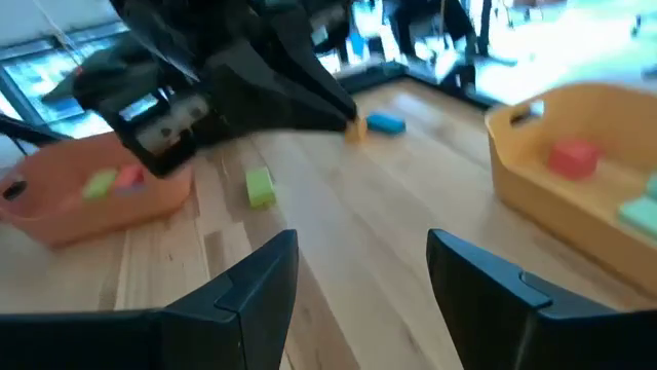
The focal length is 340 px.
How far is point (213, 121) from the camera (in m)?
0.191
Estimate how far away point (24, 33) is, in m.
2.046
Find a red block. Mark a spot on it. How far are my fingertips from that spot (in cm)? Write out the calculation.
Where the fingertips would meet: pixel (369, 243), depth ≈ 10.9 cm
Red block: pixel (576, 153), depth ≈ 32.2 cm
Ahead = object depth - fingertip depth = 32.2 - 10.9 = 21.3 cm
Right of the fingertips ≈ 22.2 cm
Down from the fingertips ≈ -5.0 cm
Straight-line distance = √(ahead² + right² + down²) = √(21.3² + 22.2² + (-5.0)²) = 31.2 cm
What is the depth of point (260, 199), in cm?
38.9
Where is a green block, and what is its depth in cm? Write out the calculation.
Position in the image: (259, 179)
Edges: (248, 190), (273, 184)
Apparent span = √((273 - 248)² + (190 - 184)²) = 26 px
True span ≈ 3.1 cm
Distance from the camera = focal length × true span / apparent span = 340 × 3.1 / 26 = 40.5 cm
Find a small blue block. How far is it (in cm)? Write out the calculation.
Position in the image: (384, 123)
Edges: (366, 119), (404, 128)
Apparent span = √((404 - 366)² + (128 - 119)²) = 39 px
True span ≈ 5.8 cm
Distance from the camera = focal length × true span / apparent span = 340 × 5.8 / 39 = 50.6 cm
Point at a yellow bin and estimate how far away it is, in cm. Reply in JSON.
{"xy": [601, 113], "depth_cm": 32.7}
